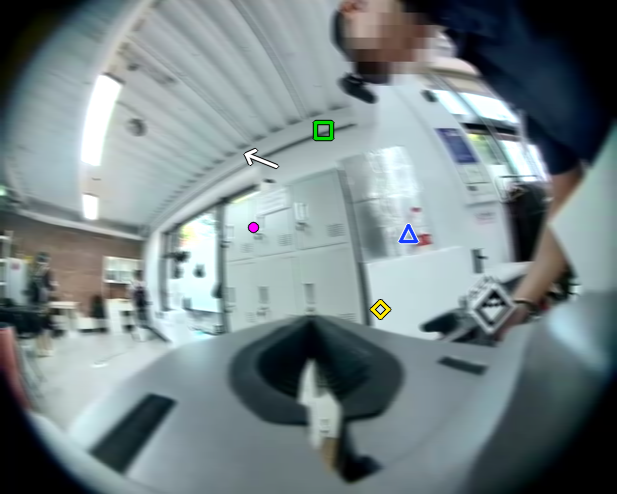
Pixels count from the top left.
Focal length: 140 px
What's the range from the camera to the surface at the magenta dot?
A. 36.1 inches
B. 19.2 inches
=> A.
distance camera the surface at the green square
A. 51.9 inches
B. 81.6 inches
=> A.
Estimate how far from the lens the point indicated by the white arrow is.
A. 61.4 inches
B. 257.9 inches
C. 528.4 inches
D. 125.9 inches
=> A.
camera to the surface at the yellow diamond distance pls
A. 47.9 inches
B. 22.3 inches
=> B.
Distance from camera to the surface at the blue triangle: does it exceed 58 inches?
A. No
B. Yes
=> A.
